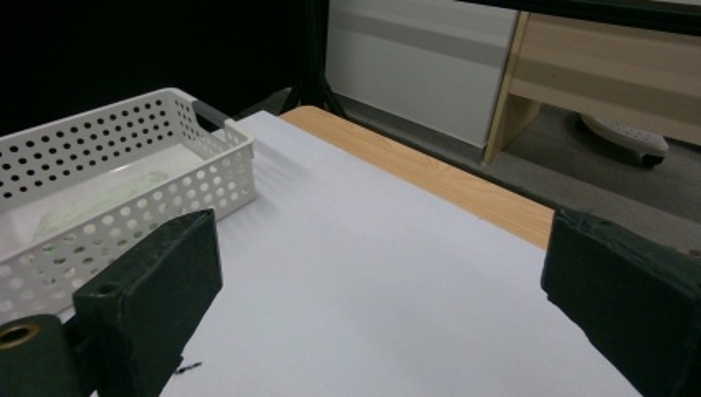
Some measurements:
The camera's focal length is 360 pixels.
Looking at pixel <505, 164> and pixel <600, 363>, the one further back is pixel <505, 164>.
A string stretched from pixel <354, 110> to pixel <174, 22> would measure 0.935 metres.
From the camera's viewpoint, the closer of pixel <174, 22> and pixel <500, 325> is pixel <500, 325>.
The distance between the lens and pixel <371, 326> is 0.303 metres.
